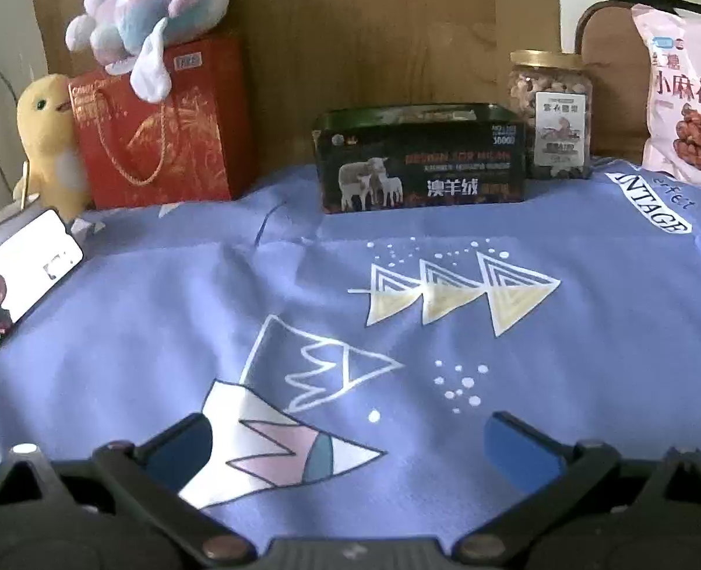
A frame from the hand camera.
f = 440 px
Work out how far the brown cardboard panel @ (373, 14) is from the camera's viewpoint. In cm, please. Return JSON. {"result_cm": 46.6}
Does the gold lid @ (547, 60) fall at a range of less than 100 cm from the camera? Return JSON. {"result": true}
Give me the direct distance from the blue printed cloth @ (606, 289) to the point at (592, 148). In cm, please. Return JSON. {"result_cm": 35.0}
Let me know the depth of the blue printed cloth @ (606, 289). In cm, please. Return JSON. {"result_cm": 26.6}
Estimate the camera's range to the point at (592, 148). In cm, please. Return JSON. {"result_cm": 51.3}
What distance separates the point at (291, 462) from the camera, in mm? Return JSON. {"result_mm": 190}
